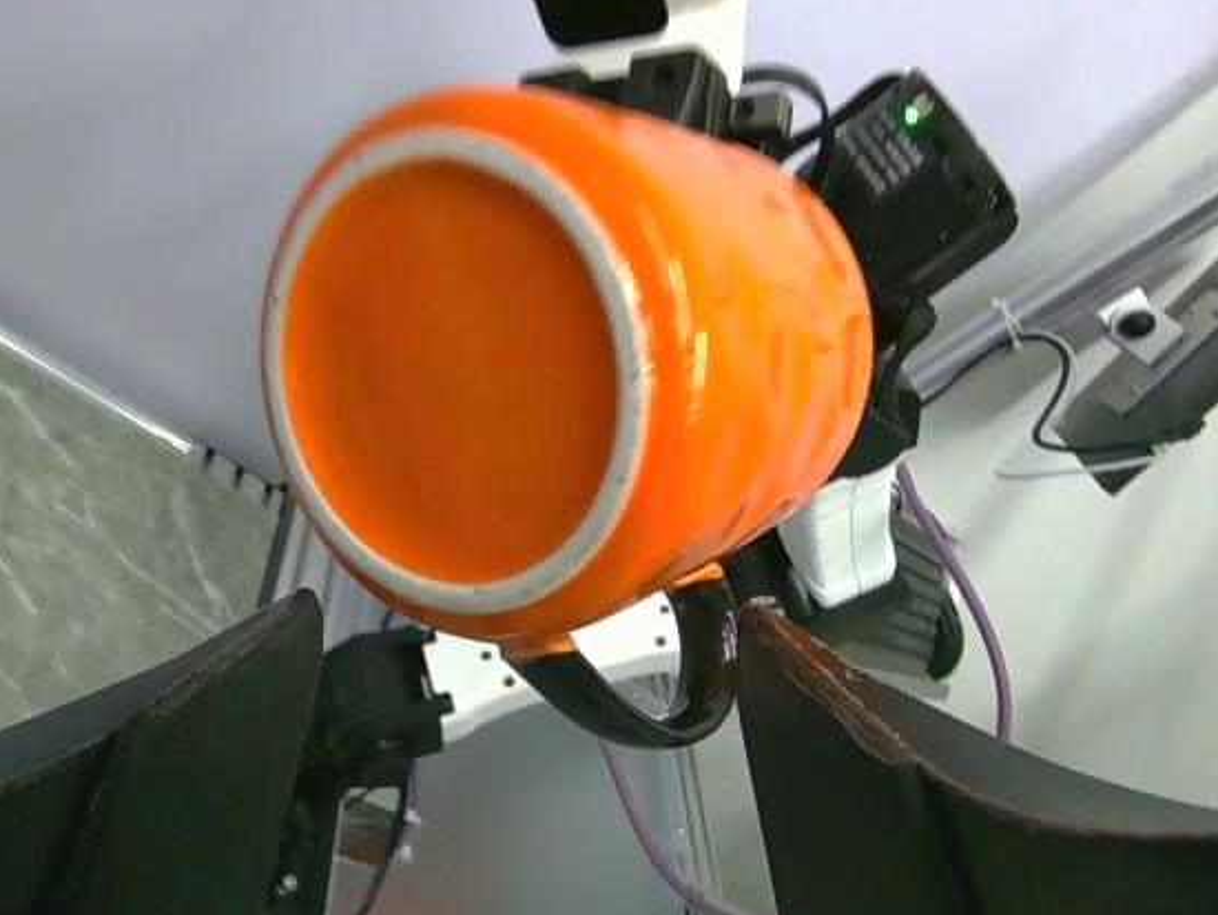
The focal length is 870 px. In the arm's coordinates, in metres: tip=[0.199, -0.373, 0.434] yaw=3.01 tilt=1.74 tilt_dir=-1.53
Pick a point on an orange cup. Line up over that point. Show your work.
Orange cup: at (570, 331)
Spot straight below the gripper: (525, 618)
Error right in the image: about -0.032 m (measured in the arm's xy plane; from this camera angle, the point appears right of the landing spot)
Error up in the image: about 0.000 m
Image right, in the arm's axes = (cos(yaw), sin(yaw)) = (cos(3.01), sin(3.01)) = (-0.991, 0.131)
Image up, in the arm's axes = (-sin(yaw), cos(yaw)) = (-0.131, -0.991)
Move = error right * image right + error up * image up = -0.032 * (-0.991, 0.131) + 0.000 * (-0.131, -0.991) = (0.032, -0.004) m
Goal = tip + move = (0.199, -0.373) + (0.032, -0.004) = (0.231, -0.377) m
Distance to move = sqrt(0.032^2 + (-0.004)^2) = 0.032 m
Lined up to begin with (within 0.02 m)? 0.032 >= 0.02, so no
